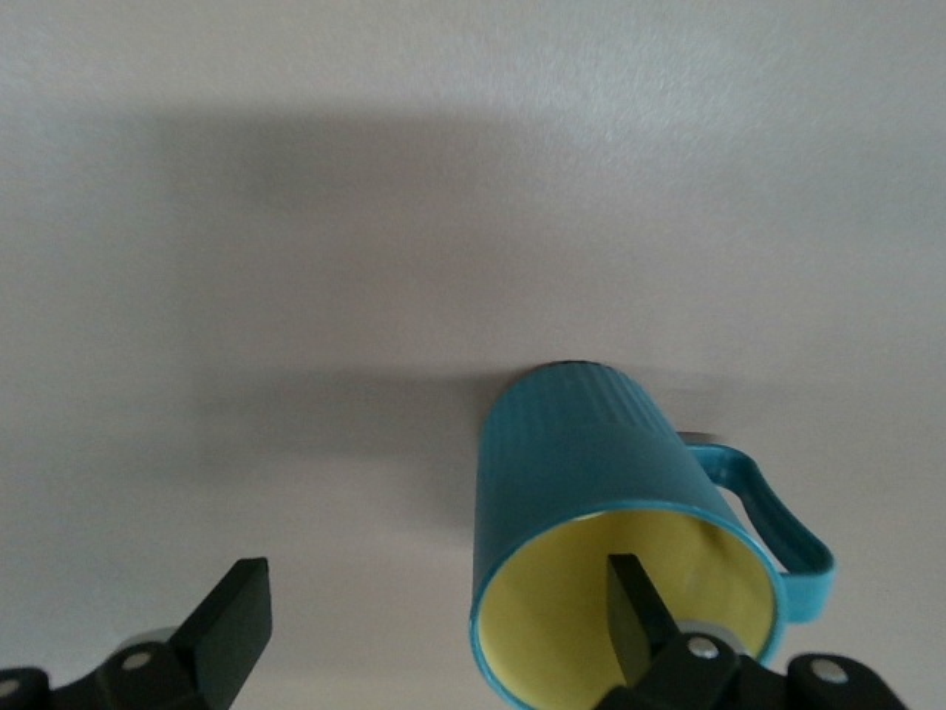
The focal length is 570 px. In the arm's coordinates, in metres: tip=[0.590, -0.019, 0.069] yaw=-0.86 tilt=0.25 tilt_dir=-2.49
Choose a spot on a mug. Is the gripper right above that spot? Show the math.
Mug: pixel (586, 477)
Spot straight below the gripper: (450, 439)
Error right in the image ≈ 0.039 m
Error up in the image ≈ 0.032 m (as if seen from straight overhead; perspective puts the point's pixel below the landing spot)
Image right, in the arm's axes = (cos(yaw), sin(yaw)) = (cos(-0.86), sin(-0.86)) = (0.652, -0.758)
Image up, in the arm's axes = (-sin(yaw), cos(yaw)) = (0.758, 0.652)
Move = error right * image right + error up * image up = 0.039 * (0.652, -0.758) + 0.032 * (0.758, 0.652) = (0.050, -0.009) m
Goal = tip + move = (0.590, -0.019) + (0.050, -0.009) = (0.640, -0.028) m
Distance to move = sqrt(0.050^2 + (-0.009)^2) = 0.051 m
Lined up (within 0.02 m)? 0.051 >= 0.02, so no
